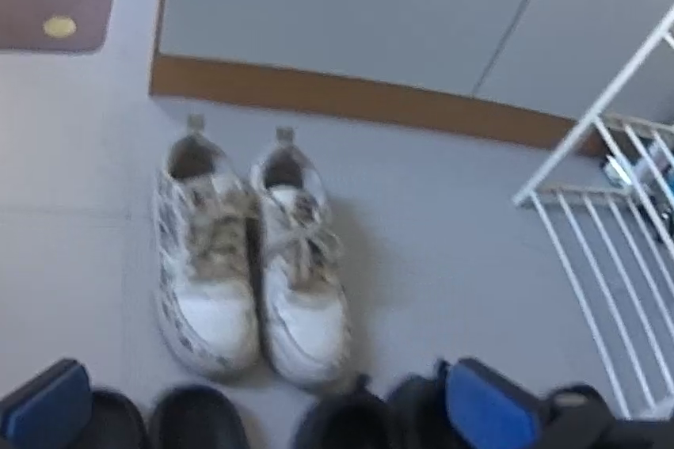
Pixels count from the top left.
Input: Horizontal direction for moving the white rack at (653, 299) to the white sneaker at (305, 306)? (left/right)
Output: left
Input: Is the white sneaker slimmer than 200 mm? (Y/N)
Output: Y
